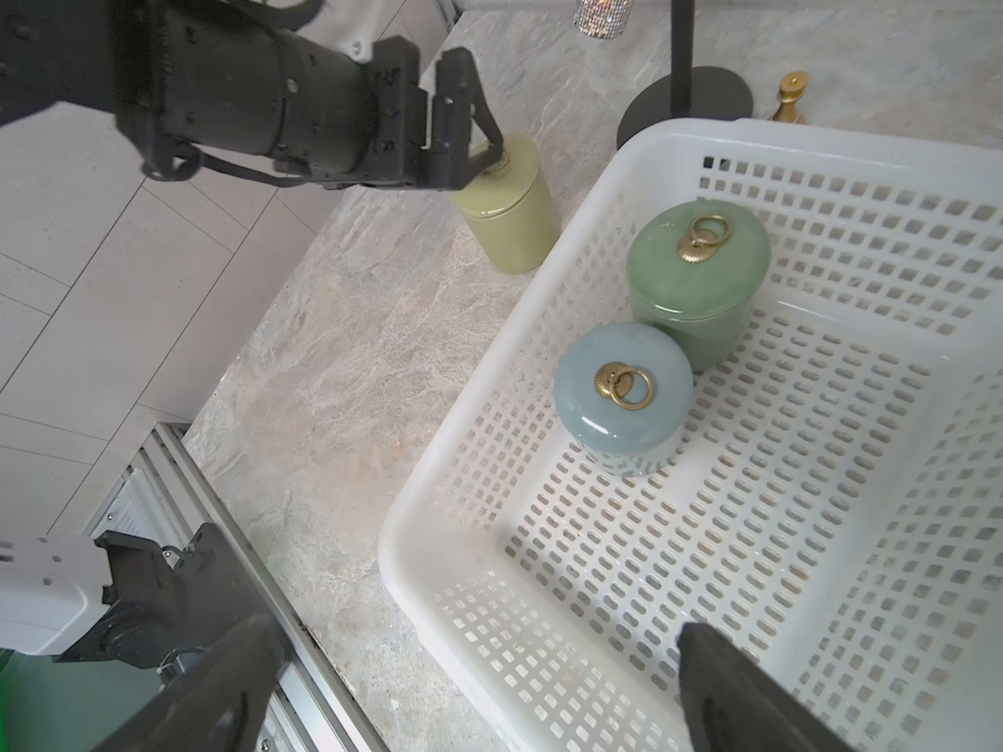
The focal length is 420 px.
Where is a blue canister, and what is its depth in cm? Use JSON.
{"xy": [623, 385], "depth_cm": 25.2}
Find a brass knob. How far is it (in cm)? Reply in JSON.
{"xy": [794, 82], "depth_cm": 32.2}
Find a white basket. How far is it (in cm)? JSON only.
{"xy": [865, 518], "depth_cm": 25.5}
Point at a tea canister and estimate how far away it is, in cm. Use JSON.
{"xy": [698, 262], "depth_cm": 25.5}
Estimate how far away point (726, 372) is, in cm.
32.0
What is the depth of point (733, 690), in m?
0.075
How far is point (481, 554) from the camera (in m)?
0.344
